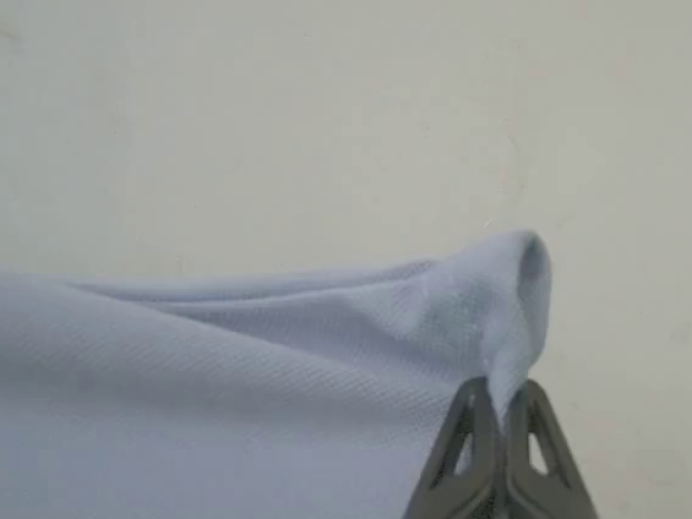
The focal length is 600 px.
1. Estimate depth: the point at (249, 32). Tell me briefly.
Close to 39.1 cm.
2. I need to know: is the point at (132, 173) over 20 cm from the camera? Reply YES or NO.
YES
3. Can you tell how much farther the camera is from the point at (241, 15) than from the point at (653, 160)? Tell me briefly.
Close to 5.4 cm.
